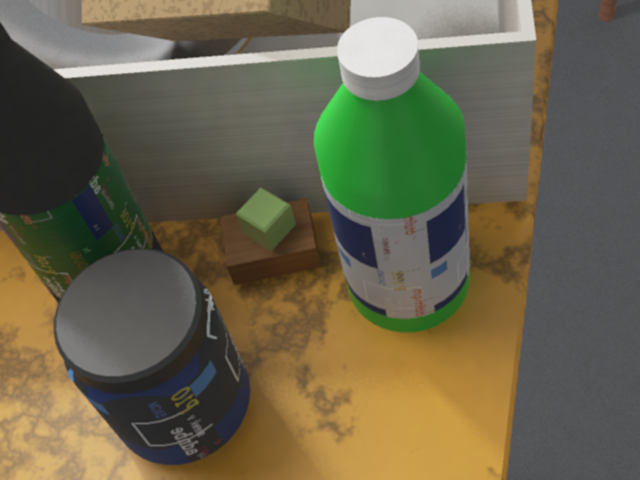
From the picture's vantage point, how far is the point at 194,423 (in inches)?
16.94

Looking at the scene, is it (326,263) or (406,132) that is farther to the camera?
(326,263)

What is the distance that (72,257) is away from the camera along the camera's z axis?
0.443 m

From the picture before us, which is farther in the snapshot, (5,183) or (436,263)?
(436,263)

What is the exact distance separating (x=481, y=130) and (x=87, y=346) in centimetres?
21.1

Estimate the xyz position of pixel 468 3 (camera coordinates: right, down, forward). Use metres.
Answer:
(0.091, -0.145, 0.600)

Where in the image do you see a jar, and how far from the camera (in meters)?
(153, 355), 0.392 meters

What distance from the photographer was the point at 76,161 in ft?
1.330

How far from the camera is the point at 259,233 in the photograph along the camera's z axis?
49.1cm

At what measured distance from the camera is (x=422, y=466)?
1.470ft

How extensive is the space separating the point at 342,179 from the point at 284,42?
23.4 centimetres

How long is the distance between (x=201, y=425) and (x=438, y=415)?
112 millimetres

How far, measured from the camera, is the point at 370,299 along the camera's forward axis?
1.539 feet

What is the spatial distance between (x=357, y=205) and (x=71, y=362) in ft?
0.435

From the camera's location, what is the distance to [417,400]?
46.6 centimetres

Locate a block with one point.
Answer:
(276,261)

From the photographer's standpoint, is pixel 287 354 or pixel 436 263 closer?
pixel 436 263

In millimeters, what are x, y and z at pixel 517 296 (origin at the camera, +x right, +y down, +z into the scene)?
(99, 28, 489)

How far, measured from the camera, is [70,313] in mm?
408
